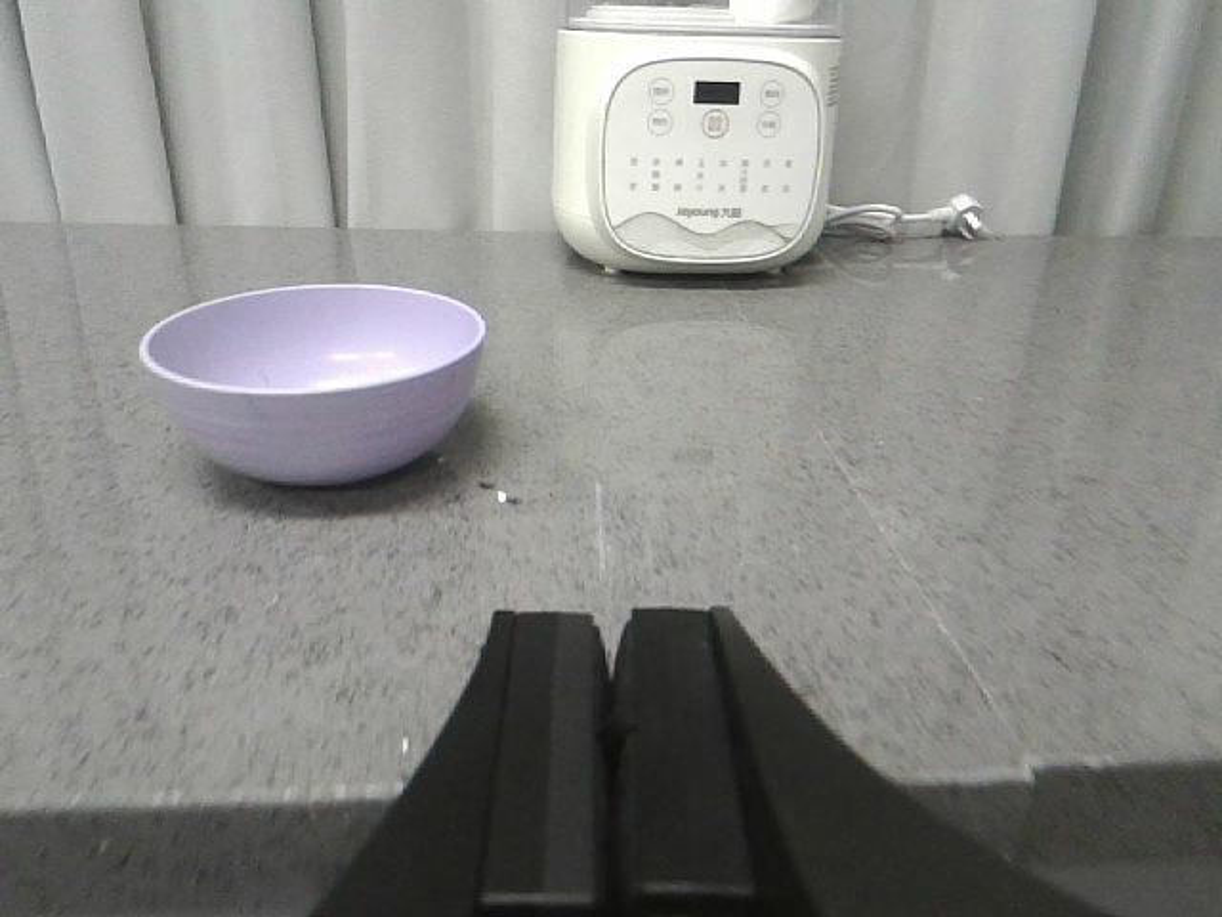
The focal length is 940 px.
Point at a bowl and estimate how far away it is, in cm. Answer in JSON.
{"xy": [302, 358], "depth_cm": 44.5}
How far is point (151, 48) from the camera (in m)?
0.774
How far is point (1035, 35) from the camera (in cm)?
80.5
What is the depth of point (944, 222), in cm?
84.3
